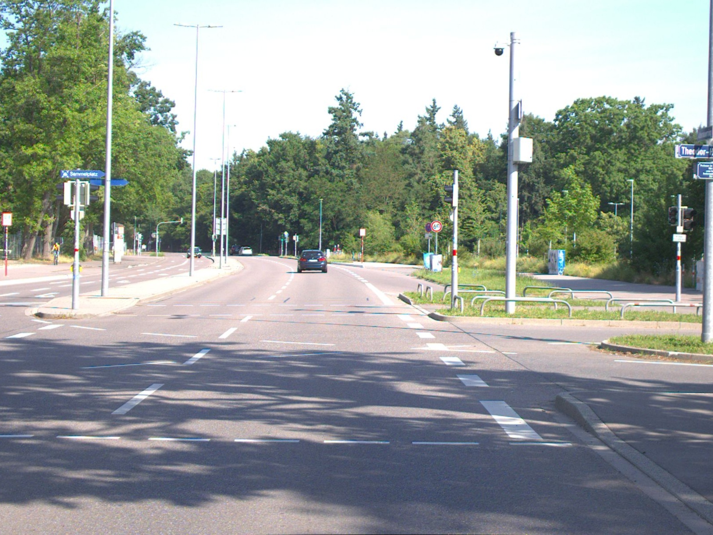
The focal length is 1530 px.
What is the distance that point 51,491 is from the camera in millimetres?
9406

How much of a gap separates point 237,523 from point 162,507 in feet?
2.15

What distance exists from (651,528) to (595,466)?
95.3 inches

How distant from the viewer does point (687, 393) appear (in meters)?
16.9

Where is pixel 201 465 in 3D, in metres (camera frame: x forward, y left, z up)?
(10.62, 1.08, -1.36)

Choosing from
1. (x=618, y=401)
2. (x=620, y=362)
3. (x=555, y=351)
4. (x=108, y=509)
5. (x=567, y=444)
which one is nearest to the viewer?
(x=108, y=509)

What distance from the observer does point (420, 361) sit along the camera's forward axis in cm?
2055

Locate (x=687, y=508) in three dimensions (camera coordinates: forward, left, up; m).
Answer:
(9.17, -1.99, -1.44)

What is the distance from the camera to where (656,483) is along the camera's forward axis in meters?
10.1

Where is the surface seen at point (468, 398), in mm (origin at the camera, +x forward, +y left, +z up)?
(15790, -1157, -1343)

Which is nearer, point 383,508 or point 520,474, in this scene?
point 383,508

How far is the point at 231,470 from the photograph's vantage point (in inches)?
414

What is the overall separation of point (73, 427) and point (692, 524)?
19.3ft

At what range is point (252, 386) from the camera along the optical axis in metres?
16.7

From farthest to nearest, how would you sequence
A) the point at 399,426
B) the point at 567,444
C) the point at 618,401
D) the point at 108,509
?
1. the point at 618,401
2. the point at 399,426
3. the point at 567,444
4. the point at 108,509

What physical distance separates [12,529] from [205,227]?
66507 millimetres

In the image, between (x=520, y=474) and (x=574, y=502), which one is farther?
(x=520, y=474)

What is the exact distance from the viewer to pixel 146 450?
11368mm

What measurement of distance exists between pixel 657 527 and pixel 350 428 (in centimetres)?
492

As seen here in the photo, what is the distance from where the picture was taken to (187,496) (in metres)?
9.45

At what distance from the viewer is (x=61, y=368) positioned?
61.9ft

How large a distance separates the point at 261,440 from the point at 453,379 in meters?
5.83

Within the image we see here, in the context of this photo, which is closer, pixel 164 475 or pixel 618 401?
pixel 164 475
